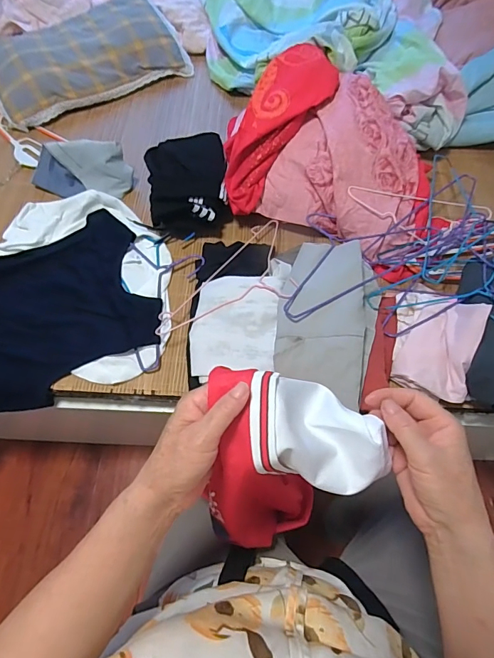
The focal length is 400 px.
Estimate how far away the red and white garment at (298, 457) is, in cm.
44.0
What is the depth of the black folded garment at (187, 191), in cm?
89.0
